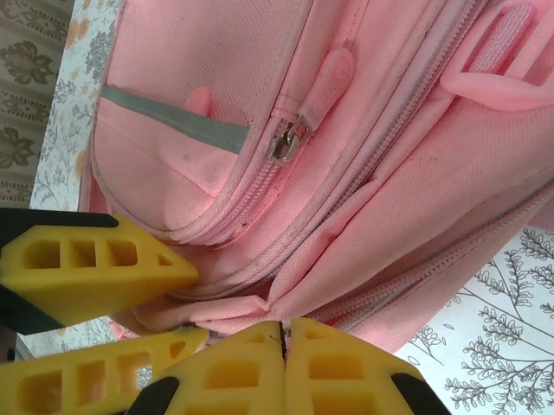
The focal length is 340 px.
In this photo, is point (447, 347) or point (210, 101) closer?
point (210, 101)

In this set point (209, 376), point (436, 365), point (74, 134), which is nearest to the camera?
point (209, 376)

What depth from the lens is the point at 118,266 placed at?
11.6cm

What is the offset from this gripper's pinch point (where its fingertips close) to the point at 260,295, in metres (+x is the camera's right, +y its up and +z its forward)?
(-0.008, 0.004, 0.027)

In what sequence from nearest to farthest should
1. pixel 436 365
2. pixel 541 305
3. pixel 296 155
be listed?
pixel 296 155 < pixel 541 305 < pixel 436 365

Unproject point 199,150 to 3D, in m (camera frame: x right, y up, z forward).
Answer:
(-0.031, 0.022, 0.132)

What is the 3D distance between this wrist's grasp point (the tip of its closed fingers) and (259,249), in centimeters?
3.5

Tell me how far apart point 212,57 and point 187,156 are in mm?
42

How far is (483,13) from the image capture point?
0.324 ft

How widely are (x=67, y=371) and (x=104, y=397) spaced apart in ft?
0.048

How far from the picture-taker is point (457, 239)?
4.58 inches

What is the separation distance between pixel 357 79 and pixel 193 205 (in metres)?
0.075

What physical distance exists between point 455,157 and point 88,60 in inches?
19.81

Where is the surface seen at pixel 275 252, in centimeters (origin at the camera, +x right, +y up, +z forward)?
(-0.1, -1.5, 11.3)

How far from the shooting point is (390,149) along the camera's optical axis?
108mm

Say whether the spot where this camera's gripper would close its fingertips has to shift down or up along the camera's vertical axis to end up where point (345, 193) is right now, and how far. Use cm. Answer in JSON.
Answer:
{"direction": "up", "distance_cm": 4.0}

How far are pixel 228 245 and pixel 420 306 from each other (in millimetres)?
77

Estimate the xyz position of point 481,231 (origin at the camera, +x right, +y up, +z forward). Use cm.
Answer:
(6.9, -0.8, 11.5)

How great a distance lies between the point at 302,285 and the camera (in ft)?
0.347

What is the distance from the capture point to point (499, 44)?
97mm

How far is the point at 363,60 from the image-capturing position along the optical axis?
109 millimetres

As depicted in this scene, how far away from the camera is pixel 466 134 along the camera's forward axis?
0.102 m

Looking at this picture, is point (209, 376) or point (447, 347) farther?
point (447, 347)

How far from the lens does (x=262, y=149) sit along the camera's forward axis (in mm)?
111

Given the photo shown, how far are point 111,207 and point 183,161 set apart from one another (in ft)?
0.192

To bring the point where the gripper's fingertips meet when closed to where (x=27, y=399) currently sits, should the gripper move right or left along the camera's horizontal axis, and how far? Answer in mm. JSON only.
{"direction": "left", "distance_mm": 67}

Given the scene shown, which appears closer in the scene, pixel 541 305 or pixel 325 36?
pixel 325 36
